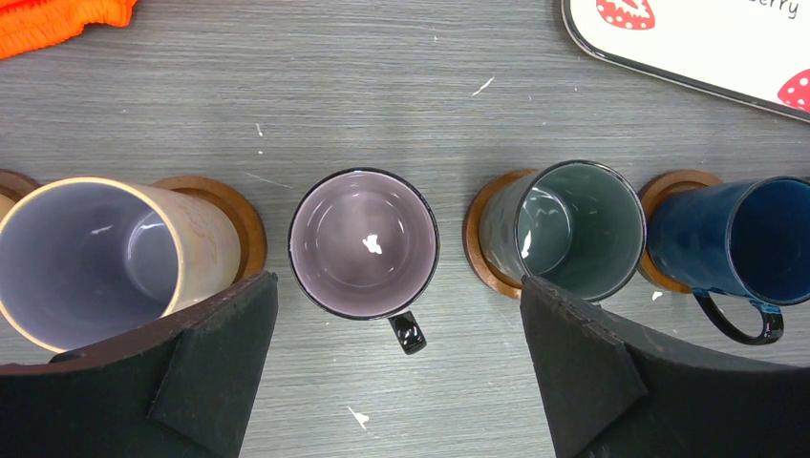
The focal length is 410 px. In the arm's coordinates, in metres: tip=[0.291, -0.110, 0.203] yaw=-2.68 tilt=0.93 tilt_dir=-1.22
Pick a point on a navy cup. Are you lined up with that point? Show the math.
Navy cup: at (718, 245)
Going straight down, the gripper lands at: (369, 264)
Gap right in the picture ≈ 0.237 m
Gap up in the picture ≈ 0.015 m
Picture right, in the arm's axes = (cos(yaw), sin(yaw)) = (cos(-2.68), sin(-2.68)) = (-0.895, -0.445)
Picture up, in the arm's axes = (-sin(yaw), cos(yaw)) = (0.445, -0.895)
Move = gap right · picture right + gap up · picture up = 0.237 · (-0.895, -0.445) + 0.015 · (0.445, -0.895) = (-0.205, -0.119) m
New position = tip + move = (0.291, -0.110) + (-0.205, -0.119) = (0.086, -0.229) m
Length of the move = √((-0.205)² + (-0.119)²) = 0.237 m
Lined up (within 0.02 m)? 0.237 ≥ 0.02, so no
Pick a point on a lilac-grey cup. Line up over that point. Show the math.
Lilac-grey cup: at (364, 233)
Going straight down, the gripper lands at: (369, 264)
Gap right in the picture ≈ -0.004 m
Gap up in the picture ≈ 0.025 m
Picture right, in the arm's axes = (cos(yaw), sin(yaw)) = (cos(-2.68), sin(-2.68)) = (-0.895, -0.445)
Picture up, in the arm's axes = (-sin(yaw), cos(yaw)) = (0.445, -0.895)
Move = gap right · picture right + gap up · picture up = -0.004 · (-0.895, -0.445) + 0.025 · (0.445, -0.895) = (0.015, -0.021) m
New position = tip + move = (0.291, -0.110) + (0.015, -0.021) = (0.306, -0.131) m
Length of the move = √(0.015² + (-0.021)²) = 0.026 m
Lined up already (within 0.02 m)? 0.026 ≥ 0.02, so no
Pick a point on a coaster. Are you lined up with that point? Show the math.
Coaster: at (684, 180)
Going straight down, the gripper lands at: (369, 264)
Gap right in the picture ≈ 0.274 m
Gap up in the picture ≈ 0.073 m
Picture right, in the arm's axes = (cos(yaw), sin(yaw)) = (cos(-2.68), sin(-2.68)) = (-0.895, -0.445)
Picture up, in the arm's axes = (-sin(yaw), cos(yaw)) = (0.445, -0.895)
Move = gap right · picture right + gap up · picture up = 0.274 · (-0.895, -0.445) + 0.073 · (0.445, -0.895) = (-0.213, -0.187) m
New position = tip + move = (0.291, -0.110) + (-0.213, -0.187) = (0.078, -0.297) m
Length of the move = √((-0.213)² + (-0.187)²) = 0.283 m
Lined up (within 0.02 m)? 0.283 ≥ 0.02, so no
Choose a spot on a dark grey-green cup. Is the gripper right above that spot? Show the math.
Dark grey-green cup: at (564, 226)
Going straight down, the gripper lands at: (369, 264)
Gap right in the picture ≈ 0.163 m
Gap up in the picture ≈ 0.032 m
Picture right, in the arm's axes = (cos(yaw), sin(yaw)) = (cos(-2.68), sin(-2.68)) = (-0.895, -0.445)
Picture up, in the arm's axes = (-sin(yaw), cos(yaw)) = (0.445, -0.895)
Move = gap right · picture right + gap up · picture up = 0.163 · (-0.895, -0.445) + 0.032 · (0.445, -0.895) = (-0.132, -0.101) m
New position = tip + move = (0.291, -0.110) + (-0.132, -0.101) = (0.159, -0.211) m
Length of the move = √((-0.132)² + (-0.101)²) = 0.166 m
Lined up (within 0.02 m)? 0.166 ≥ 0.02, so no
